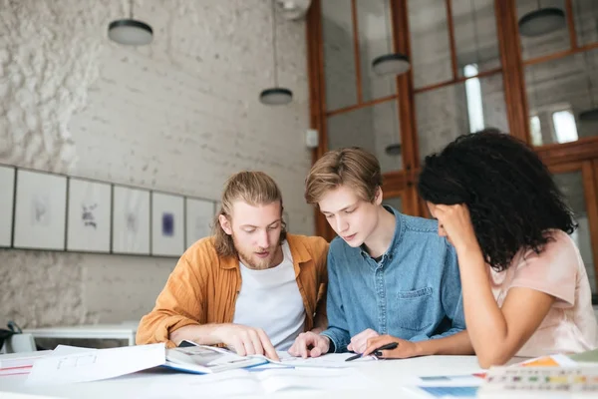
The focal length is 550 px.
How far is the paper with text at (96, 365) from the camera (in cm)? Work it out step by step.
Edges: (31, 369), (166, 360)
Physical span ≈ 28.6 cm
Span in pixels = √((166 - 31)² + (369 - 360)²) = 135 px
Distance = focal length × physical span / span in pixels = 550 × 28.6 / 135 = 116.5 cm
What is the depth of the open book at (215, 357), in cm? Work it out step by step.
Edges: (165, 357), (268, 362)
Physical span ≈ 23.9 cm
Span in pixels = √((268 - 165)² + (362 - 357)²) = 103 px
Distance = focal length × physical span / span in pixels = 550 × 23.9 / 103 = 127.6 cm
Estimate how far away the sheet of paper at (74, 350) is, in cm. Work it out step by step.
Edges: (53, 350), (96, 349)
Physical span ≈ 12.5 cm
Span in pixels = √((96 - 53)² + (350 - 349)²) = 43 px
Distance = focal length × physical span / span in pixels = 550 × 12.5 / 43 = 159.9 cm
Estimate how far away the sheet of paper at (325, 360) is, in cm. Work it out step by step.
Edges: (266, 363), (383, 360)
Physical span ≈ 29.2 cm
Span in pixels = √((383 - 266)² + (363 - 360)²) = 117 px
Distance = focal length × physical span / span in pixels = 550 × 29.2 / 117 = 137.3 cm
